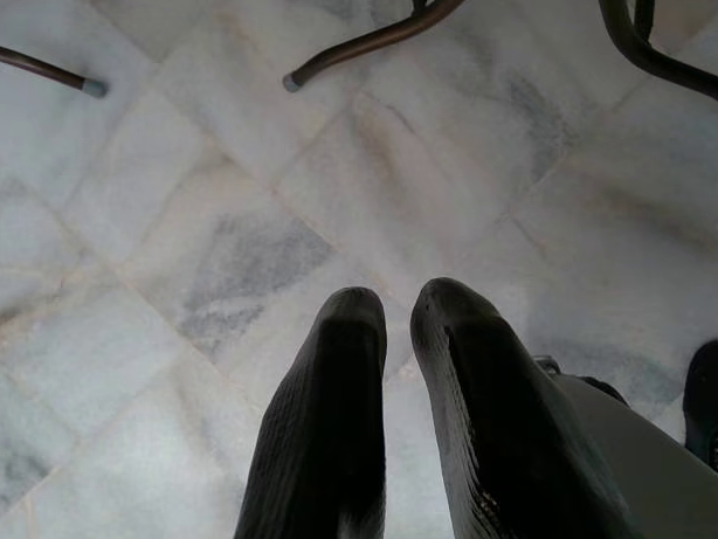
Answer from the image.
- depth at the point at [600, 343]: 63 centimeters.
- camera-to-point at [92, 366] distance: 76 centimeters.
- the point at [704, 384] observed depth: 61 centimeters.
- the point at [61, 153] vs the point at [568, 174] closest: The point at [568, 174].
